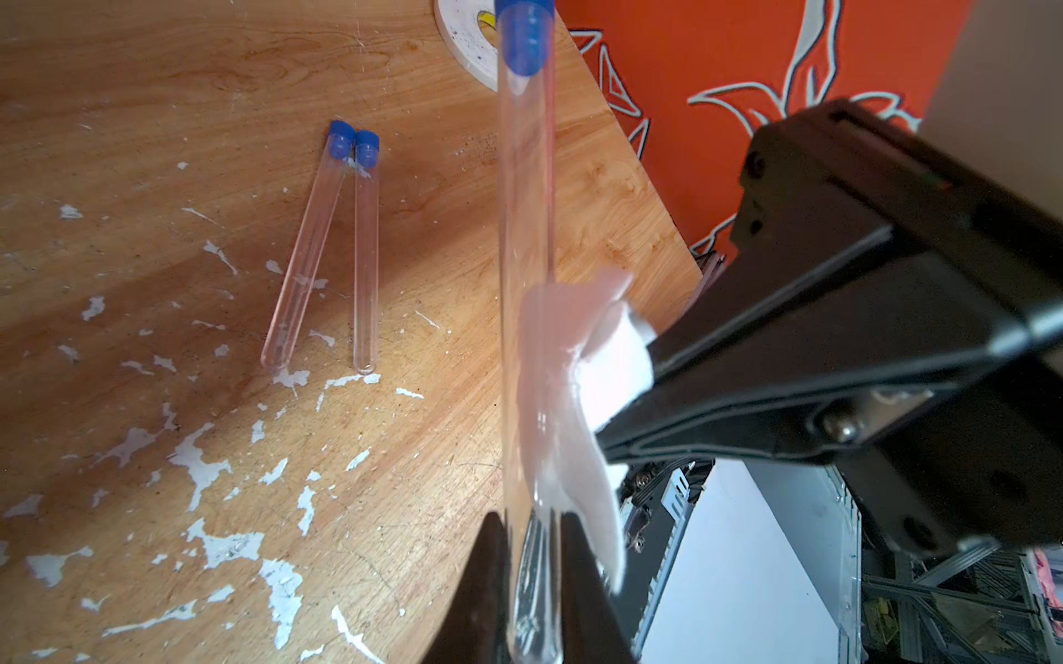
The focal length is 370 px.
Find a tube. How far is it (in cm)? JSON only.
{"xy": [282, 335], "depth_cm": 21.3}
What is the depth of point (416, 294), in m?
0.271
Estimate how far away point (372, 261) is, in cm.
25.7
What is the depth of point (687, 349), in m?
0.086
